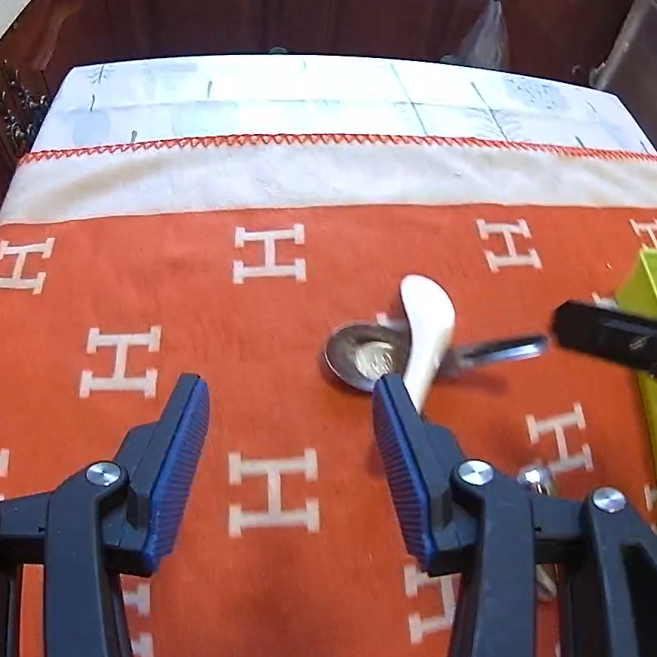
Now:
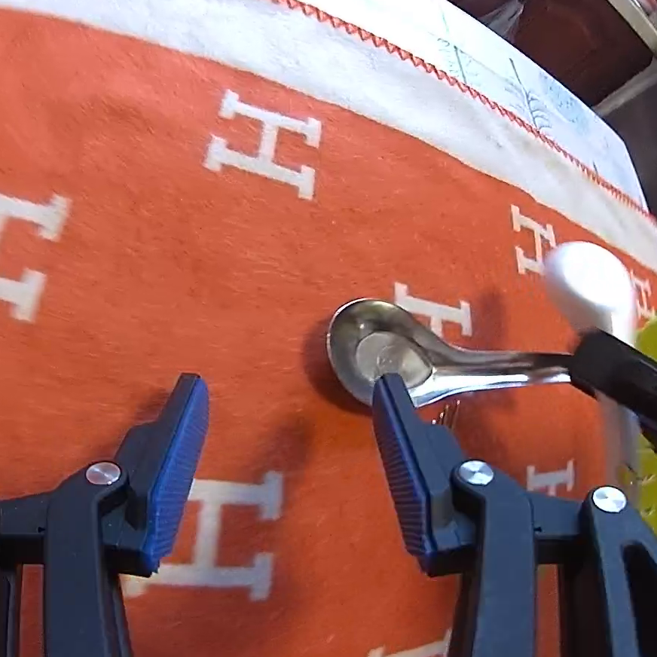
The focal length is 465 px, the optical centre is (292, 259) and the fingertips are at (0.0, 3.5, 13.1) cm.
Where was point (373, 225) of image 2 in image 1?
[352, 281]
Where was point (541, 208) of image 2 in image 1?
[510, 209]
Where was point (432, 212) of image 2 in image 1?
[400, 254]
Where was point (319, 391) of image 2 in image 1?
[332, 394]
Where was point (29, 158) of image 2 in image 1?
[129, 308]
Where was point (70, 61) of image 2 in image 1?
[134, 241]
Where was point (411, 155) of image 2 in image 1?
[377, 218]
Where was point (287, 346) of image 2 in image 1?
[306, 374]
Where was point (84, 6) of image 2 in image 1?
[129, 201]
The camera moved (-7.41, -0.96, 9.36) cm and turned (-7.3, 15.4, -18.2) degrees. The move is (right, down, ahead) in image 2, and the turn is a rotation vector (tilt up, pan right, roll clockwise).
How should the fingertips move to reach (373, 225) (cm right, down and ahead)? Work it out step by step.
In image 1: (352, 281)
Lens distortion: small
Without the rotation = (352, 281) rotated by (7.3, -15.4, 18.2) degrees = (228, 220)
Parallax in x = 228 - 373 = -145 px
Pixels from centre = 228 - 292 = -64 px
Depth = (focal length * move right - pixels from centre * move ahead) / parallax = (465 * (-7.41) - (-64) * 9.36) / (-145) = (-3445.65 - (-599.04)) / (-145) = -2846.61 / (-145) = 19.6 cm
Right of the camera = (x - centre x) * depth / focal length = (373 - 292) * 19.6 / 465 = 3.4 cm
Down from the camera = (y - centre y) * depth / focal length = (225 - 259) * 19.6 / 465 = -1.4 cm
Offset = (right, down, depth) - fingertips = (3.4, -1.4, 19.6) - (0.0, 3.5, 13.1) = (3.4, -4.9, 6.5) cm
If I closed now, would that point be between the fingertips? no
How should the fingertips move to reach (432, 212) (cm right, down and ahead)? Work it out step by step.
In image 1: (400, 254)
Lens distortion: small
Without the rotation = (400, 254) rotated by (7.3, -15.4, 18.2) degrees = (281, 210)
Parallax in x = 281 - 432 = -151 px
Pixels from centre = 281 - 292 = -11 px
Depth = (focal length * move right - pixels from centre * move ahead) / parallax = (465 * (-7.41) - (-11) * 9.36) / (-151) = (-3445.65 - (-102.96)) / (-151) = -3342.69 / (-151) = 22.1 cm
Right of the camera: about 6.9 cm
Down from the camera: about -2.3 cm
Offset = (right, down, depth) - fingertips = (6.9, -2.3, 22.1) - (0.0, 3.5, 13.1) = (6.9, -5.8, 9.0) cm
If I closed now, would that point be between the fingertips? no
